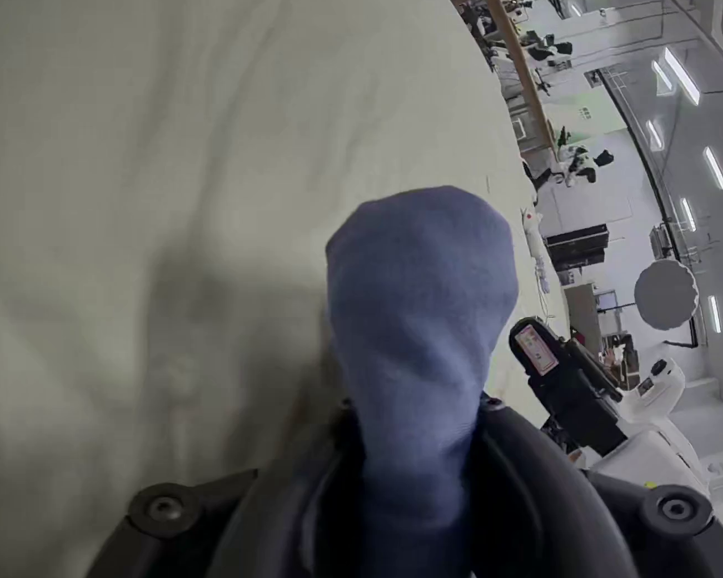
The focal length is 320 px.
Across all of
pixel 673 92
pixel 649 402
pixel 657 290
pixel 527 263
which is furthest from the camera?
pixel 673 92

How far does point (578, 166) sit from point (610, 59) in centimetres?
410.6

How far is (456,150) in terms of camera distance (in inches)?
14.49

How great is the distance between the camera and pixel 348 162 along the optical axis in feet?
0.624

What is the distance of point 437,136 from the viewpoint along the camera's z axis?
12.60 inches

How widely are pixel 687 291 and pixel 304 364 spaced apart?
3.989 meters

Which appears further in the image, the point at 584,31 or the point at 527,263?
the point at 584,31

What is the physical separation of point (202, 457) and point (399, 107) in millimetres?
289

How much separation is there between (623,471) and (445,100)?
45.5cm

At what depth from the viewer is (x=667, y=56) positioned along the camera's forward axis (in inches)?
91.46

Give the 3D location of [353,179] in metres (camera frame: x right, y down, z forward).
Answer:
(-0.007, -0.069, 0.191)

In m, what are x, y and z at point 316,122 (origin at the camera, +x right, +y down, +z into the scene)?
(-0.029, -0.096, 0.168)

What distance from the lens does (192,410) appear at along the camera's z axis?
102mm

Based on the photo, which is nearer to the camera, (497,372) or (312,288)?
(312,288)

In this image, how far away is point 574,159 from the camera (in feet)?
9.888

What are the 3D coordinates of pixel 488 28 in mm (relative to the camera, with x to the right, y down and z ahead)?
(2419, -5362, 4617)

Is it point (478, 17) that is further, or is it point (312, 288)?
point (478, 17)

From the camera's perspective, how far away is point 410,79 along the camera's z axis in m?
0.286

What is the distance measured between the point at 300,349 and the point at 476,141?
0.463 m

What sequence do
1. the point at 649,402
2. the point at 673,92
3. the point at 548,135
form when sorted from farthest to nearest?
the point at 673,92, the point at 548,135, the point at 649,402

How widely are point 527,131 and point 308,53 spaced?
457.8cm

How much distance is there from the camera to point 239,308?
0.407ft

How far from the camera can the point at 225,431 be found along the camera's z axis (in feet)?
0.364
